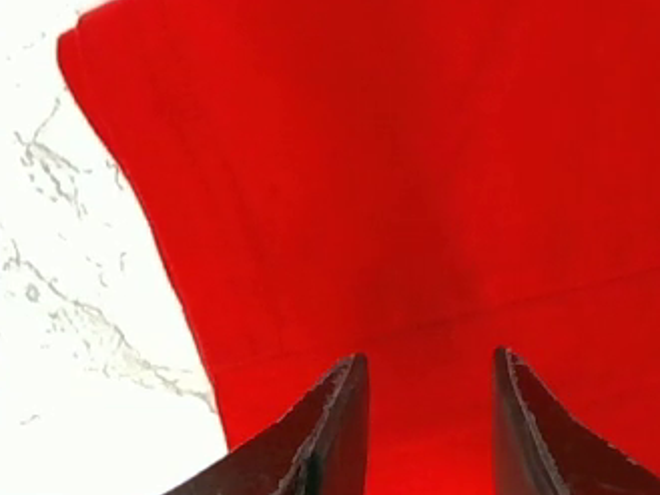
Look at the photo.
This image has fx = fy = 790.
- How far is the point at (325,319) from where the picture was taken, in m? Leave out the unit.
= 0.18
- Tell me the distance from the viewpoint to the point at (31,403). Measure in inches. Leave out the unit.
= 8
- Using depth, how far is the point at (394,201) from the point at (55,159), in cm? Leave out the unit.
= 8
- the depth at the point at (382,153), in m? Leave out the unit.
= 0.16
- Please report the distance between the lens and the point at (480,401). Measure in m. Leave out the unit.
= 0.17
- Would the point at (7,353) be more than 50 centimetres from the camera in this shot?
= No
